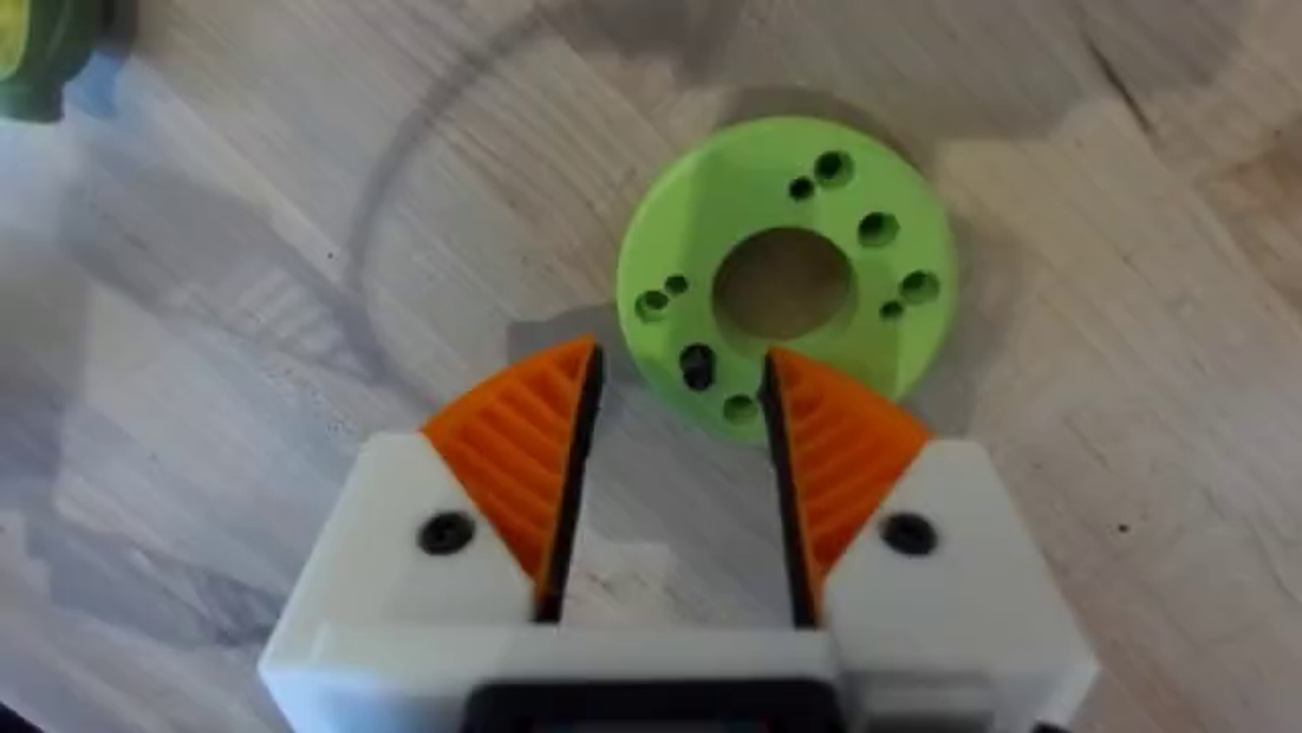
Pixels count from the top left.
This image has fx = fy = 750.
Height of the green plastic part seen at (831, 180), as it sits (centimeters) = 2
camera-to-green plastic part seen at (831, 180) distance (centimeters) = 19
